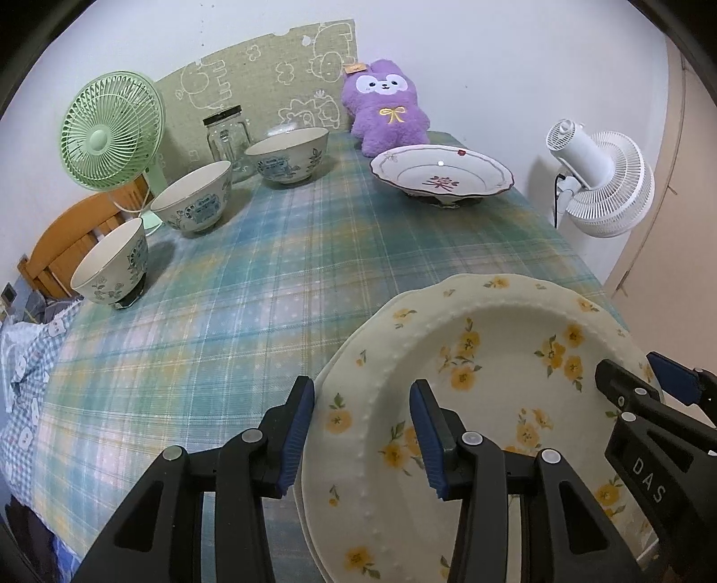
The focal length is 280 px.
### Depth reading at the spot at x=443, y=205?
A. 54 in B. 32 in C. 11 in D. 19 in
C

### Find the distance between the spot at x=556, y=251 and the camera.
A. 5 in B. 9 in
B

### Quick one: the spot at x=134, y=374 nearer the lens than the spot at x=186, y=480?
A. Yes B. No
B

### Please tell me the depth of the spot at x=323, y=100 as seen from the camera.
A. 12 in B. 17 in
B

